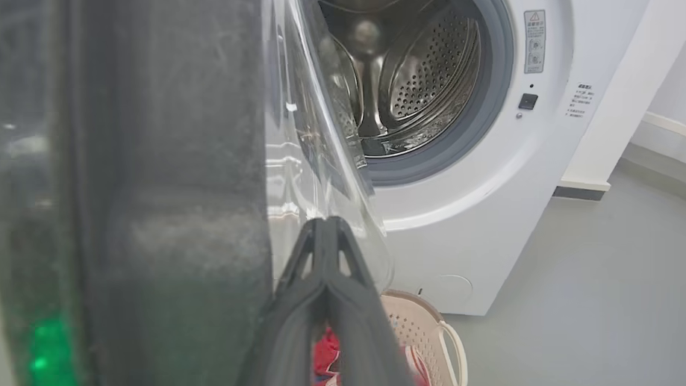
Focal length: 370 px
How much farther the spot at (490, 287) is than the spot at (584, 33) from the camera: 257 mm.
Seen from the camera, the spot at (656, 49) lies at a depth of 1055 mm.
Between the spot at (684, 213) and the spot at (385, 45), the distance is 1313 mm.
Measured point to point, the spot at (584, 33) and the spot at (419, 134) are 258 mm apart.
